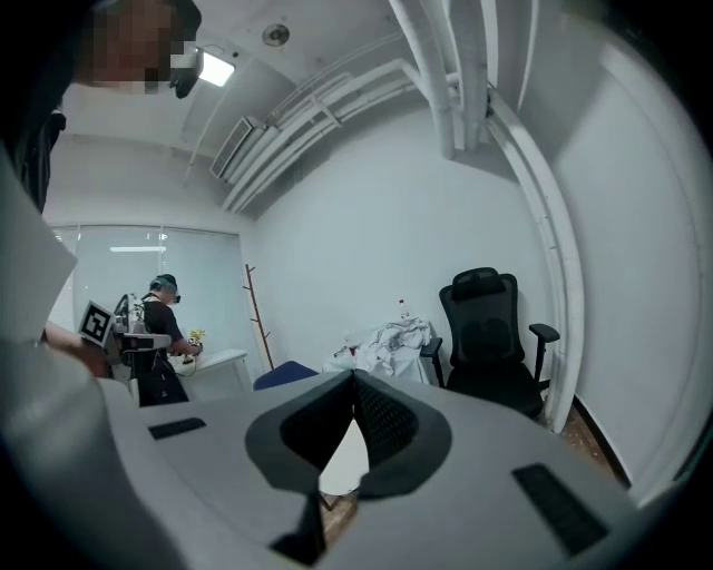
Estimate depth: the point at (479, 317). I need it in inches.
36.4 in
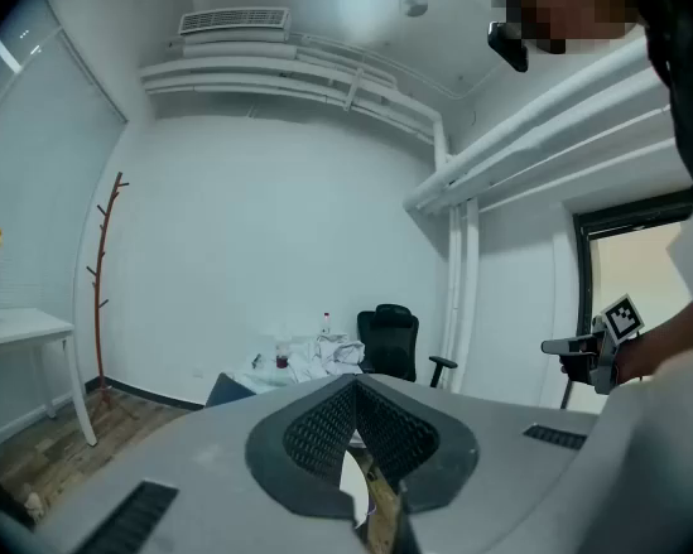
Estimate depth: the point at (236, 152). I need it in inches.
51.5 in
